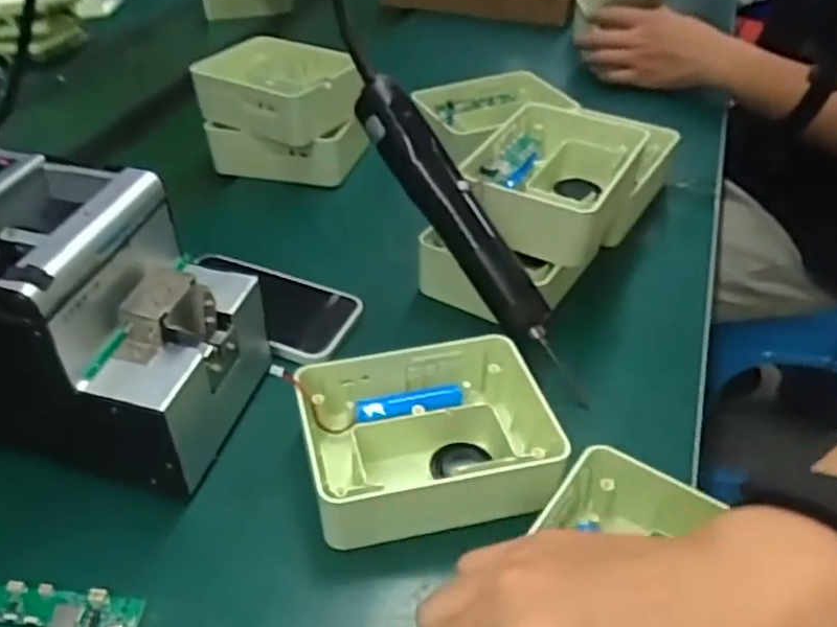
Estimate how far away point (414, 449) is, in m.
0.397
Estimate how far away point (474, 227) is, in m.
0.467
